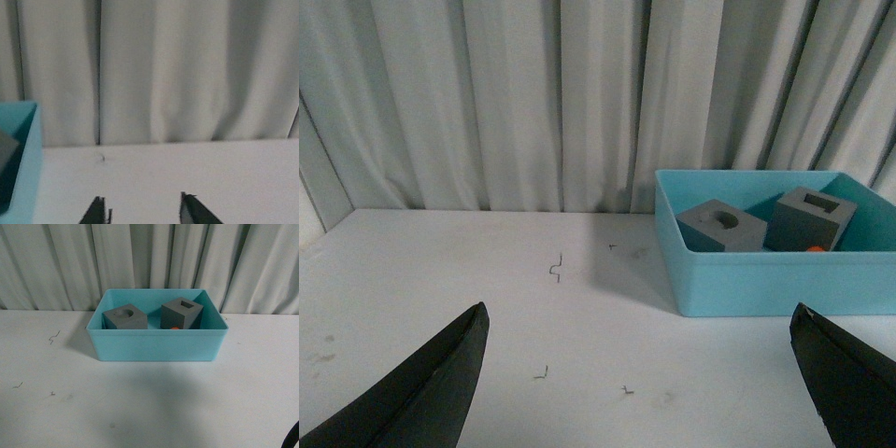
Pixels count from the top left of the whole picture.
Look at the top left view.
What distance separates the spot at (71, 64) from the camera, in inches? 20.4 in.
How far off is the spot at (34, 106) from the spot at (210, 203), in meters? 0.294 m.
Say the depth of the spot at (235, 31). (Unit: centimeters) 54.5 cm.
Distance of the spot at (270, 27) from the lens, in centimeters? 53.2 cm.
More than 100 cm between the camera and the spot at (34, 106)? Nope.
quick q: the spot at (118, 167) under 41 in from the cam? Yep.
